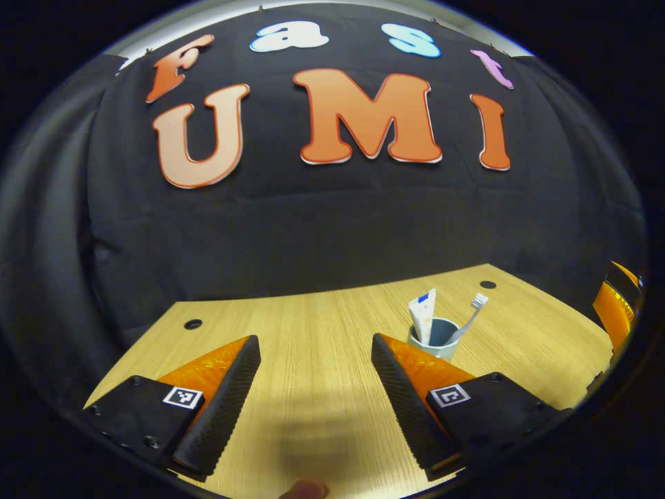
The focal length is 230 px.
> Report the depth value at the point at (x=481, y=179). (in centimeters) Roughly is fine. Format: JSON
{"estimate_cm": 52}
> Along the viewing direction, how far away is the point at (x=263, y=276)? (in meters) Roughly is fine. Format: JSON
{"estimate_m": 0.53}
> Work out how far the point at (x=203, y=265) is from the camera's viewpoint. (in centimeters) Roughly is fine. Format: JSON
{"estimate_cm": 48}
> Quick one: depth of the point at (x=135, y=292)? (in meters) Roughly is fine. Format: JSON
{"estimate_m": 0.47}
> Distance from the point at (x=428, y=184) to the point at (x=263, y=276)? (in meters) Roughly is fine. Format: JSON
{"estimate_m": 0.49}
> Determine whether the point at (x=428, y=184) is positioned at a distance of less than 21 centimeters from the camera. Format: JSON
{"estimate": false}
